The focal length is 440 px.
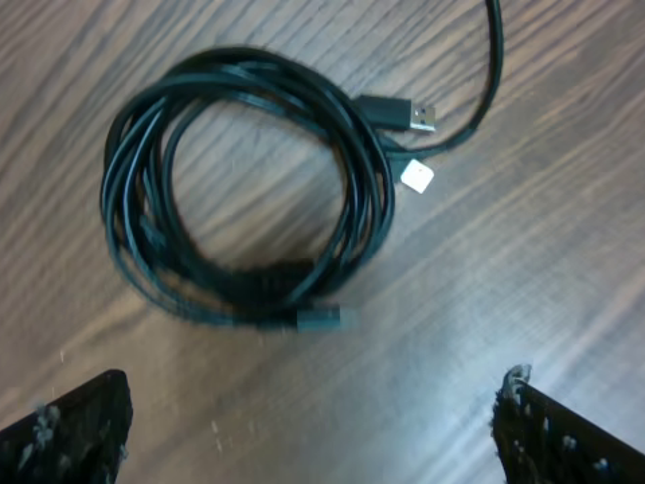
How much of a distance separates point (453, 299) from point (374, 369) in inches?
2.17

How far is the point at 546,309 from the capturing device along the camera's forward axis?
0.227 m

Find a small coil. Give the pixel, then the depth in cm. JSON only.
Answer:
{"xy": [125, 202], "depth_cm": 20.4}

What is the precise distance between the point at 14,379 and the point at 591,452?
265 millimetres

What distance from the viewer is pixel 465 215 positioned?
0.724 feet

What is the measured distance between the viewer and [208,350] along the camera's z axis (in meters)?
0.227

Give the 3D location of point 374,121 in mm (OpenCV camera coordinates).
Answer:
(24, -57, 206)

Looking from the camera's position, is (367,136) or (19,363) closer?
(367,136)

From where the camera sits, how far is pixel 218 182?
217 mm

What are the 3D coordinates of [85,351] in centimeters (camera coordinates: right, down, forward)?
(-12.5, 5.8, 22.7)

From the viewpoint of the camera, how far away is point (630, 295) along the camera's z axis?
22.6cm

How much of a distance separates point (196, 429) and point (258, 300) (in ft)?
0.278

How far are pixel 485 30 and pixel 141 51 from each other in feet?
0.547

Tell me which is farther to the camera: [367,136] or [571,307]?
[571,307]

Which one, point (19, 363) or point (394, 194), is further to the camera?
point (19, 363)

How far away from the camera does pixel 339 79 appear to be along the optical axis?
21.2 cm

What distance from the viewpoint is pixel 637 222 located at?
0.222 m

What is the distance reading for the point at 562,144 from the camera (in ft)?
0.712
